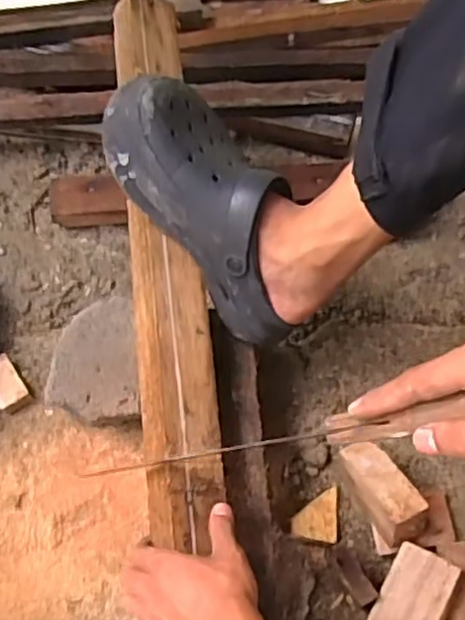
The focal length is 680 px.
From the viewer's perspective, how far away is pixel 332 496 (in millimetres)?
729

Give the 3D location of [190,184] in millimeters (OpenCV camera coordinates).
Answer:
(-38, -105, 596)

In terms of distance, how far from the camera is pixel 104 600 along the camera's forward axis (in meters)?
0.675

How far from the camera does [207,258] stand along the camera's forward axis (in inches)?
24.49

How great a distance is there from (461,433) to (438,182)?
235 mm

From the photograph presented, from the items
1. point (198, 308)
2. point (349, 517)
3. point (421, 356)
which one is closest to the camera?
point (198, 308)

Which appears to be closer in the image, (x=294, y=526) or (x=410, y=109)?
(x=410, y=109)

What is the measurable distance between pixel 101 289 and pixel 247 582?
467 mm

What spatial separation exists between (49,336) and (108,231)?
161 millimetres

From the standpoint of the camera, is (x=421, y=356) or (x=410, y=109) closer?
(x=410, y=109)

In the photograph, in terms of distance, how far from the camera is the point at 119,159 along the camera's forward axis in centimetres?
60.0

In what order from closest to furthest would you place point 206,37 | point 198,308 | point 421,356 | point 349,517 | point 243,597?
point 243,597 < point 198,308 < point 349,517 < point 421,356 < point 206,37

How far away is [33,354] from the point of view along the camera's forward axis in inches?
31.48

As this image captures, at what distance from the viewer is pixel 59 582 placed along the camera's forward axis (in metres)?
0.680

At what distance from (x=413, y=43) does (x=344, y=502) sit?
459 millimetres

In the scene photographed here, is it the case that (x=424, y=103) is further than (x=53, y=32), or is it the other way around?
(x=53, y=32)

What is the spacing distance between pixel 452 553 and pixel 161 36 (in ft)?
1.987

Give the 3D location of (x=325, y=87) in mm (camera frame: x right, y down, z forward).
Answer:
(113, -271, 884)

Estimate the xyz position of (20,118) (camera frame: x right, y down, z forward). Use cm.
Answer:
(-27.1, -23.9, 87.8)

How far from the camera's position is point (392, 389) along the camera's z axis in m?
0.376

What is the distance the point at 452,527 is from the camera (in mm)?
704

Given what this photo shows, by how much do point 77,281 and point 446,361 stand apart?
59.3cm

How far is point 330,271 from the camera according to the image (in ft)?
1.987
